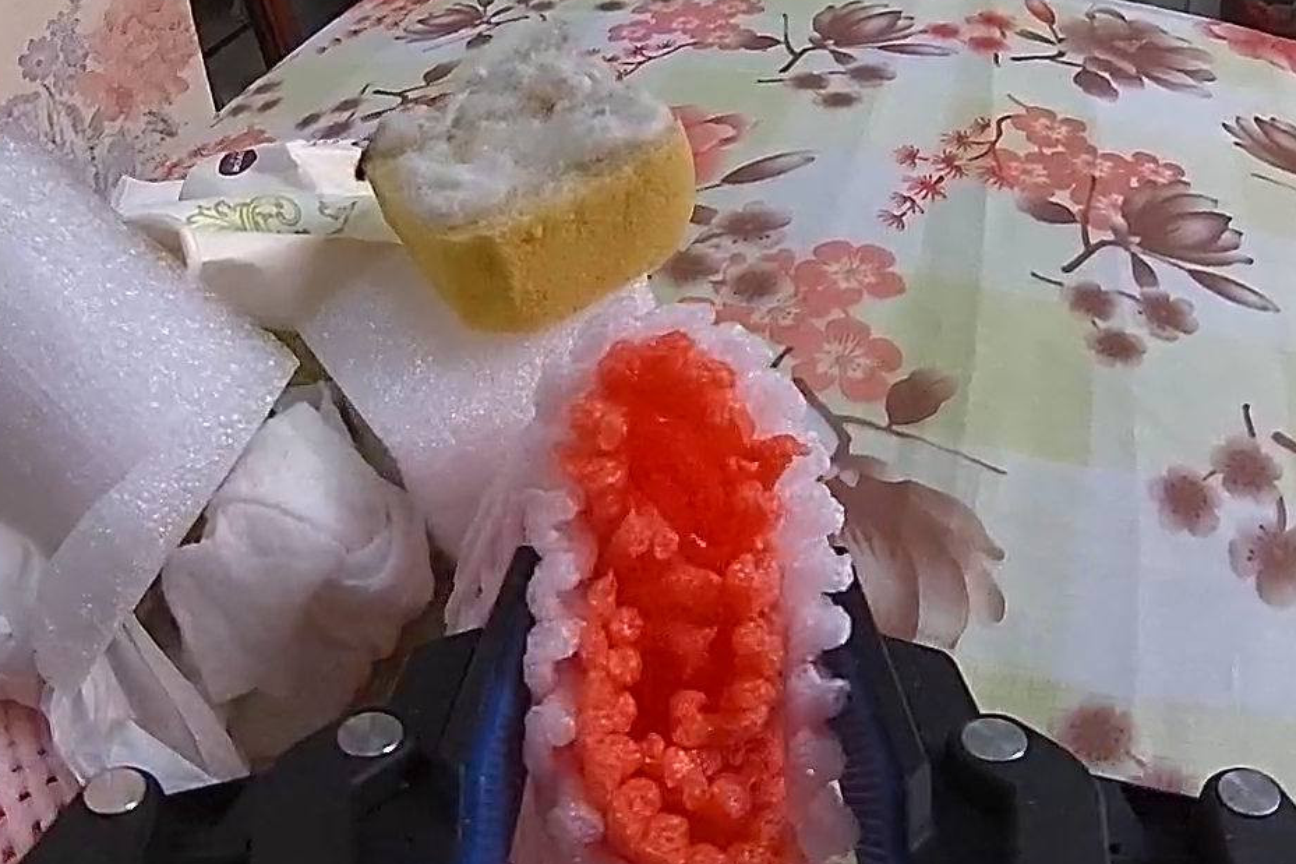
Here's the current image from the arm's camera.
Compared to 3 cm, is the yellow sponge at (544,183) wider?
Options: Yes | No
Yes
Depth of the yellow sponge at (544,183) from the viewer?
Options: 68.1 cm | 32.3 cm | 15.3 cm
15.3 cm
